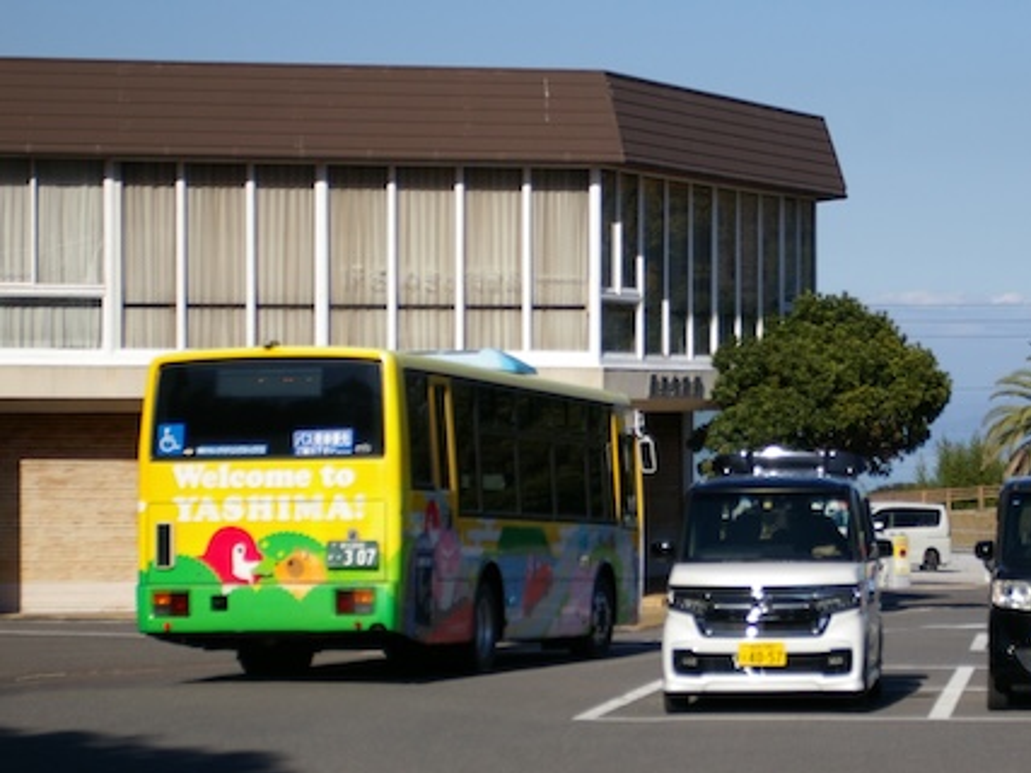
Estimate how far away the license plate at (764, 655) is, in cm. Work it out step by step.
Edge pixels: (735, 655), (787, 655)
True size ≈ 36.0 cm
Size in pixels = 787 - 735 = 52 px
Focal length ≈ 3900 px
Depth = focal length · true size / size in pixels = 3900 · 36.0 / 52 = 2700.0 cm
